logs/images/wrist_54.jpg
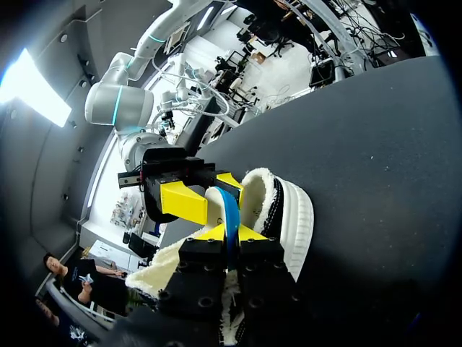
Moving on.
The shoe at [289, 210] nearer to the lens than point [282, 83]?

yep

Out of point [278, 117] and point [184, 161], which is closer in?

point [184, 161]

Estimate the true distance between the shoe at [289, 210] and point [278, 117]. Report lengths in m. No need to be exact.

approximately 0.18 m

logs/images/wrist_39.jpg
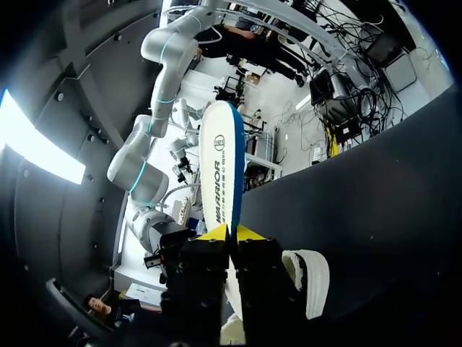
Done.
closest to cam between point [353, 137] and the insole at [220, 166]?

the insole at [220, 166]

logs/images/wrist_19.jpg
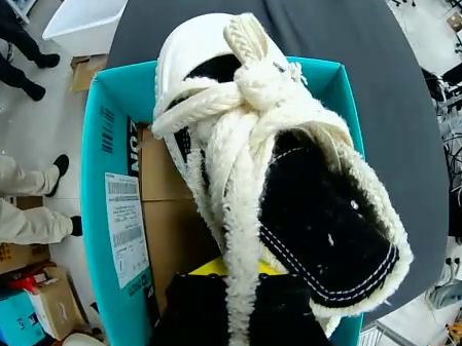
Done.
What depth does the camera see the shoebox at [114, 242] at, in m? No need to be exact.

approximately 0.17 m

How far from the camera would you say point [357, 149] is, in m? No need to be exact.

approximately 0.16 m

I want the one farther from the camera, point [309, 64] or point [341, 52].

point [341, 52]

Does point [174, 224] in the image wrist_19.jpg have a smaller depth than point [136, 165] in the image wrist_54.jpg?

nope

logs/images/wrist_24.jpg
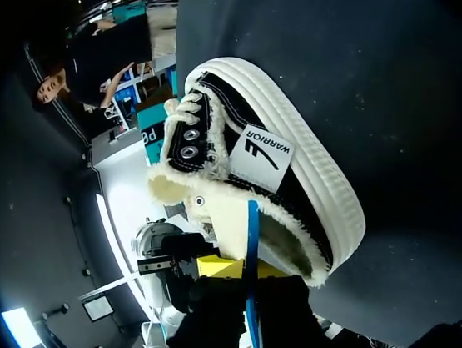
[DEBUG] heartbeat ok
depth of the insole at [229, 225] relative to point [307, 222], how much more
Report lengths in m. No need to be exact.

approximately 0.03 m

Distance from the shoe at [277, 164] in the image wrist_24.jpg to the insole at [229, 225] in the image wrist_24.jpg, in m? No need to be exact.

approximately 0.06 m

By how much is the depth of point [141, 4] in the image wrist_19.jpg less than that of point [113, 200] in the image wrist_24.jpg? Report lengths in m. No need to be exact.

2.06 m

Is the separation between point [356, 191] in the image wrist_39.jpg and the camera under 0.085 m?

nope

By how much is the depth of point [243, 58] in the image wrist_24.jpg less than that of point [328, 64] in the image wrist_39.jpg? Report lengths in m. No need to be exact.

0.56 m

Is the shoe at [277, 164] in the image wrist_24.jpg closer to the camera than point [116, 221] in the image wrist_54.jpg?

yep

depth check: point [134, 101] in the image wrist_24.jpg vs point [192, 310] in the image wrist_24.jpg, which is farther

point [134, 101] in the image wrist_24.jpg

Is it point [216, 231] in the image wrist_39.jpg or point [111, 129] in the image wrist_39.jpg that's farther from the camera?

point [111, 129] in the image wrist_39.jpg

